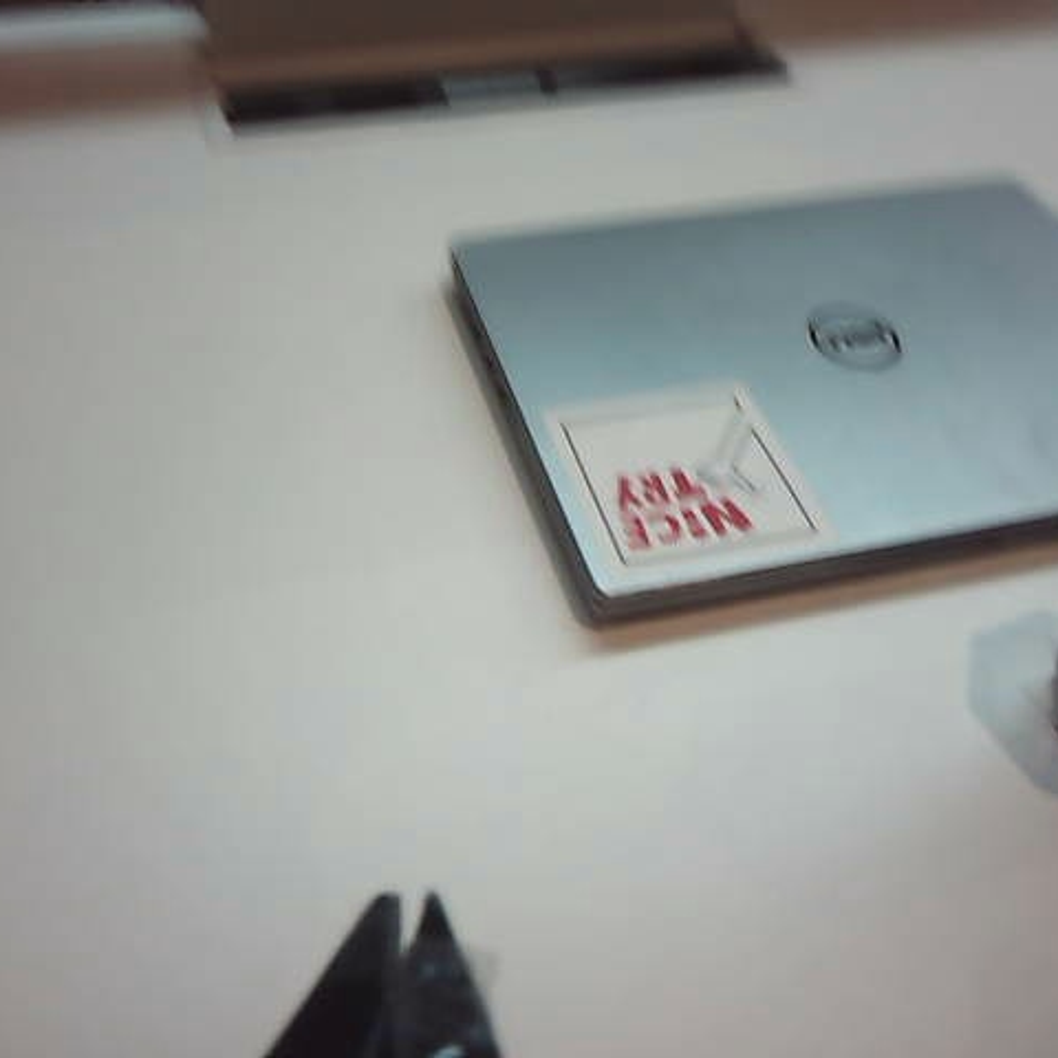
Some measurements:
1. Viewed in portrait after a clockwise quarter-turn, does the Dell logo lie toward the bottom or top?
bottom
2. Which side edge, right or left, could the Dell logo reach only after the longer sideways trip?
left
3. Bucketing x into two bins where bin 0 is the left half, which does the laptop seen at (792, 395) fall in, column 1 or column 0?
column 1
